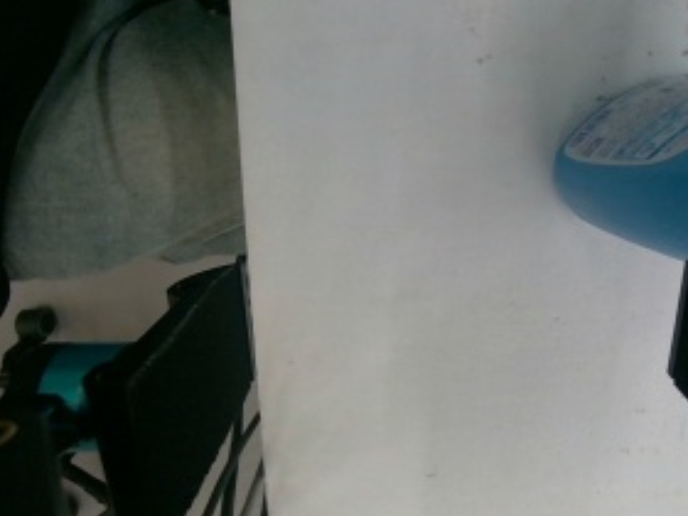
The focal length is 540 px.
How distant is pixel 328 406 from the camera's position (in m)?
0.313

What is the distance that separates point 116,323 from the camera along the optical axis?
1.008m

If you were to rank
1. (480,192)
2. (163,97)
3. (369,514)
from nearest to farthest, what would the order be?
(480,192) < (369,514) < (163,97)

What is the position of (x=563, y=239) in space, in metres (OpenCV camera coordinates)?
(0.119, -0.010, 0.278)

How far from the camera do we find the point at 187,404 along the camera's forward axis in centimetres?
8.3

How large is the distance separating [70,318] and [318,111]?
0.893 meters

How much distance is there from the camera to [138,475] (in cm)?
7.2

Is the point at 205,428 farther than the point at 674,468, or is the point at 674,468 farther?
the point at 674,468

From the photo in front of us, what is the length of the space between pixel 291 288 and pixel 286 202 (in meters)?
0.047

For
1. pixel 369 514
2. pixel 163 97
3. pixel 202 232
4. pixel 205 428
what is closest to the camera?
pixel 205 428

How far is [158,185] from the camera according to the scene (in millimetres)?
374

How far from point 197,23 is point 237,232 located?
0.149 m

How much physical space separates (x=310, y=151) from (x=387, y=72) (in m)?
0.055

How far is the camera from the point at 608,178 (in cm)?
19.8

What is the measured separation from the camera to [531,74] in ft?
0.849

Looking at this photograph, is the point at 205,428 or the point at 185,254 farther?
the point at 185,254

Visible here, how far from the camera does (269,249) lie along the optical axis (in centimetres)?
29.2

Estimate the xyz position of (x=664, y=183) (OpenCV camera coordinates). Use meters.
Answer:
(0.101, -0.024, 0.158)

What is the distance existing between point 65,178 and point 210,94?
0.357 feet

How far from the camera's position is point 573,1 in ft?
0.815

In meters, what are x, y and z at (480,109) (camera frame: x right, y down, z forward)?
(0.069, -0.076, 0.265)

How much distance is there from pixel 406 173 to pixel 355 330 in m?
0.092

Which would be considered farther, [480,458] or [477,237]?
[480,458]
